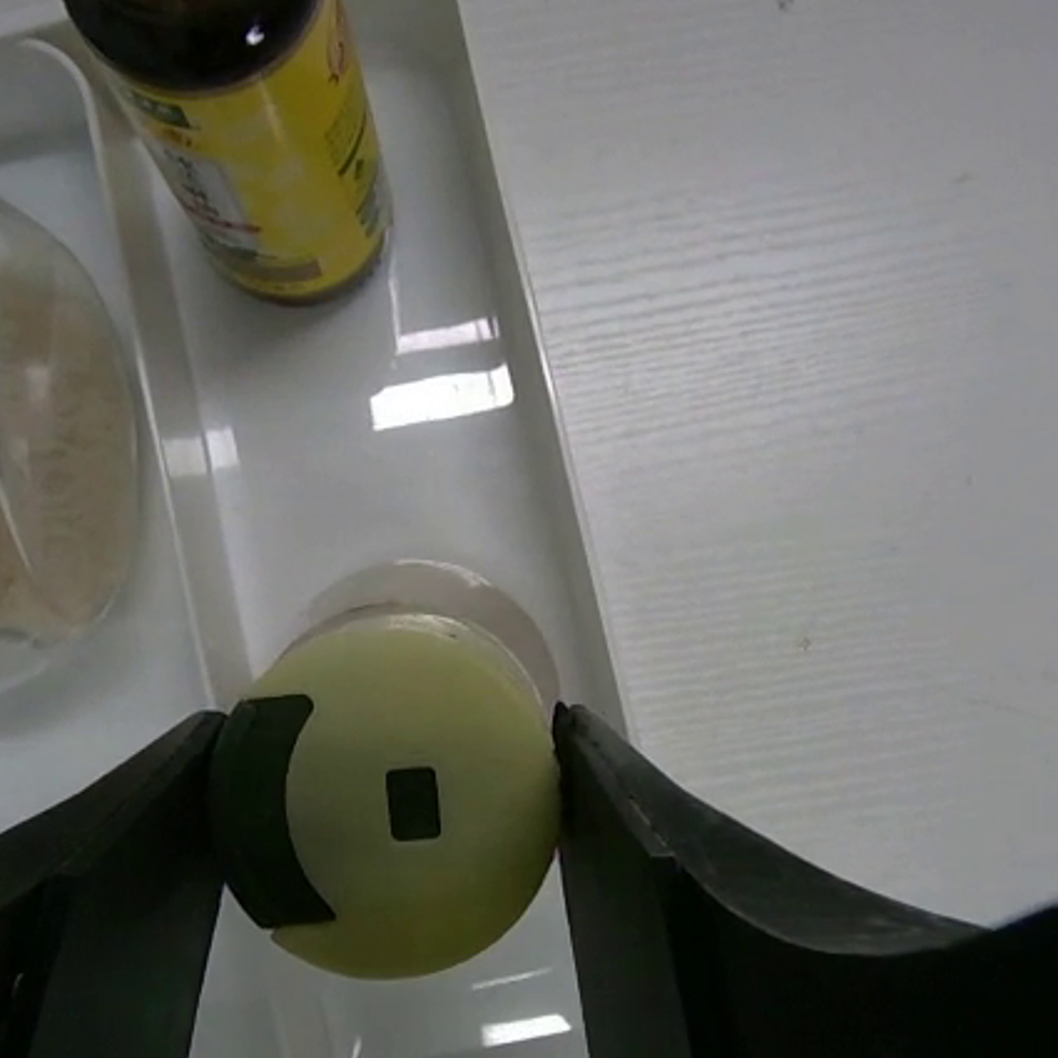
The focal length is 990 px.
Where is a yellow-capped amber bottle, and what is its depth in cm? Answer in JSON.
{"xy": [250, 125], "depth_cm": 14.6}
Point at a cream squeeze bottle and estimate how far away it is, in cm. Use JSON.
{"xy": [387, 857], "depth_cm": 12.8}
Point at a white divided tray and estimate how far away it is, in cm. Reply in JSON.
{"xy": [516, 474], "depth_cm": 23.4}
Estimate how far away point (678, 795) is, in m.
0.105
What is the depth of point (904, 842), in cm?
23.7
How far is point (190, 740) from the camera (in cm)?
12.8
